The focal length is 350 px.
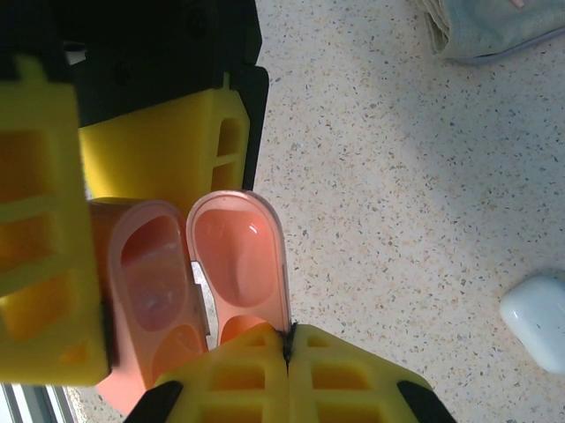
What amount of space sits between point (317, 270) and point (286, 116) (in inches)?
5.21

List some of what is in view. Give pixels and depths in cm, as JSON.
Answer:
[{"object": "white case", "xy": [537, 319], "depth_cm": 22.3}, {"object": "lid", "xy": [236, 256], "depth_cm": 8.3}]

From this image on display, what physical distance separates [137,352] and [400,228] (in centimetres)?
23.1

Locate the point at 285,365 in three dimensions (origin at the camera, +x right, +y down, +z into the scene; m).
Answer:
(0.000, 0.030, 0.069)

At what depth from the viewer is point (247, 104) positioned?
0.293ft

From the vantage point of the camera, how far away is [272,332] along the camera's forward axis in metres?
0.083

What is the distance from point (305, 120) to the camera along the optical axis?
293 mm

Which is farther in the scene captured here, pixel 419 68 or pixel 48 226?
pixel 419 68

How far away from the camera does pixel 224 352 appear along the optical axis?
7.4cm

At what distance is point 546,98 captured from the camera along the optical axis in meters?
0.258

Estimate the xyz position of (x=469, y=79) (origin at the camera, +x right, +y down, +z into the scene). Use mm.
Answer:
(147, -107, 271)

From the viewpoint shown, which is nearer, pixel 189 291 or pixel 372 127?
pixel 189 291

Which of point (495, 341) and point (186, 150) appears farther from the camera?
point (495, 341)

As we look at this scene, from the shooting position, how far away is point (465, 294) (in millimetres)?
252

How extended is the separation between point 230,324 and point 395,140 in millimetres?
232

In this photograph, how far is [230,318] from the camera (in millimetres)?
88

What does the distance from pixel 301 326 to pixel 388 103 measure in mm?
242

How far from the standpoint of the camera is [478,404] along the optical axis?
242 mm
